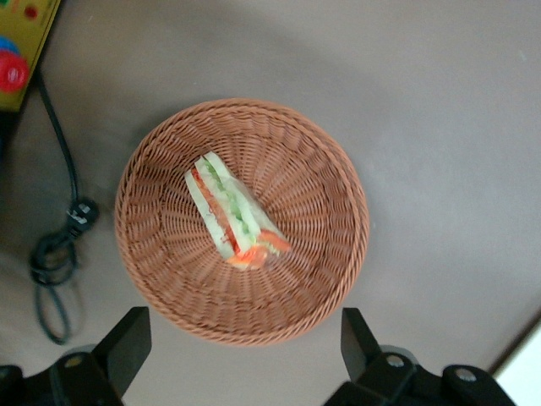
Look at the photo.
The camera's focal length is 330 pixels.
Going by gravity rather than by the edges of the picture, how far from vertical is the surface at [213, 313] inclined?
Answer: 30 deg
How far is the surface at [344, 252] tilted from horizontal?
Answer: 63 deg
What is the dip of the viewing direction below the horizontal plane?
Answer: 79 deg
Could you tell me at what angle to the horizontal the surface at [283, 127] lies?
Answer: 59 deg
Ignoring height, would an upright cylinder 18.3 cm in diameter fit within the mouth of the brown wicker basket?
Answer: Yes
